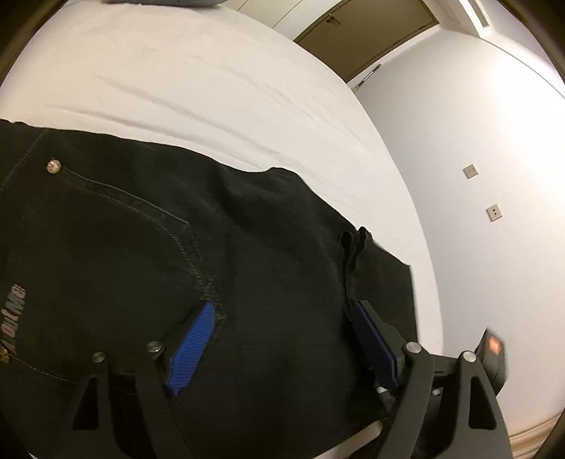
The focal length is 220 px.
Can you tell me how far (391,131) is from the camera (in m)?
1.847

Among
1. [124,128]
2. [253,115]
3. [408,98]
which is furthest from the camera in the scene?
[408,98]

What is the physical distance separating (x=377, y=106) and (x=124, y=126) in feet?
9.296

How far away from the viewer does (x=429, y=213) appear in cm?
133.5

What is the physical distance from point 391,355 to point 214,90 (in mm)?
374

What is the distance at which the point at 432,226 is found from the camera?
1.281 metres

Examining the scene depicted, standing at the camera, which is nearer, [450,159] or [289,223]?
[289,223]

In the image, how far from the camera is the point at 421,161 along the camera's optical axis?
149.2 centimetres

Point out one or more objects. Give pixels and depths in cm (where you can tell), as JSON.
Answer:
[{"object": "brown door", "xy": [367, 31]}, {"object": "white bed", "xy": [176, 77], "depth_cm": 22.6}]

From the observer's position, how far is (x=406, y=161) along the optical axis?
5.341 ft

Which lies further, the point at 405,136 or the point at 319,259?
the point at 405,136

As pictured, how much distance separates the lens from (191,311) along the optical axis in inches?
4.60

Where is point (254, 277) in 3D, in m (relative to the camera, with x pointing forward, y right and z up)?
(0.162, -0.020, -0.026)

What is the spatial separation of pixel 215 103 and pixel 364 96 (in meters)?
3.036

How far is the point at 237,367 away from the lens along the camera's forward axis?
0.123 m

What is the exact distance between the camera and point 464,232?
1062mm

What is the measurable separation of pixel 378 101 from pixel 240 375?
3.002 meters

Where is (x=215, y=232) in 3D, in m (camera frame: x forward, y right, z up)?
(0.157, -0.049, 0.009)
